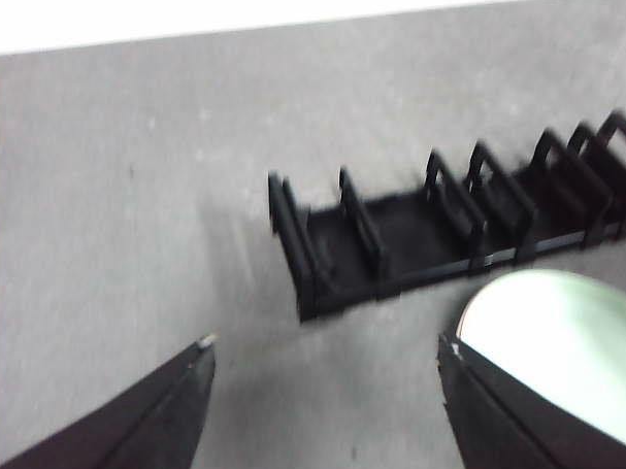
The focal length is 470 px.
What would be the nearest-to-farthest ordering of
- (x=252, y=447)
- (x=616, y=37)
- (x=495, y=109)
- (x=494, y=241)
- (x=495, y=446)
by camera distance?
(x=495, y=446), (x=252, y=447), (x=494, y=241), (x=495, y=109), (x=616, y=37)

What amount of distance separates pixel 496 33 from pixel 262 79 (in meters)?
0.390

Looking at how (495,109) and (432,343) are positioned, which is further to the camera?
(495,109)

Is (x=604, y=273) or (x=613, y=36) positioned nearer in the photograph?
(x=604, y=273)

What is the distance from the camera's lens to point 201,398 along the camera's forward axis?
111 millimetres

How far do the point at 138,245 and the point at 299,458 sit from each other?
25.7 cm

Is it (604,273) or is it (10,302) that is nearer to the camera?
(10,302)

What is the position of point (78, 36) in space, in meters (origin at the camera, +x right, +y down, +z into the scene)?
(-0.332, -0.282, 0.680)

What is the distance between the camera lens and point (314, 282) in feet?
1.241

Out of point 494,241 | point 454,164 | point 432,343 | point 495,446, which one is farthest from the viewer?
point 454,164

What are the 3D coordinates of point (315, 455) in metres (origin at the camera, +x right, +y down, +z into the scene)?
(0.002, 0.169, 0.358)

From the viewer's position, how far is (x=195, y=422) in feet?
0.356

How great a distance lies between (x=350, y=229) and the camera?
486 millimetres

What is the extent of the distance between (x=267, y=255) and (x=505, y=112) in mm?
387

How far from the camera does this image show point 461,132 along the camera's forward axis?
23.51 inches

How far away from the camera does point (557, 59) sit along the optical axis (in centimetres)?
70.7

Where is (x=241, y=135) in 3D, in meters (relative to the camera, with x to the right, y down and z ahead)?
(-0.088, -0.122, 0.582)

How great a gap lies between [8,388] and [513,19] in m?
0.848

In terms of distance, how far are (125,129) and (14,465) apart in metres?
0.567

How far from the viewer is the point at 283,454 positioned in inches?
14.10

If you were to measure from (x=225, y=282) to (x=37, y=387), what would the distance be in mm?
171

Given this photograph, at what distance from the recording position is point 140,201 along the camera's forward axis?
51.1 centimetres

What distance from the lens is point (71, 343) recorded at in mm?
409
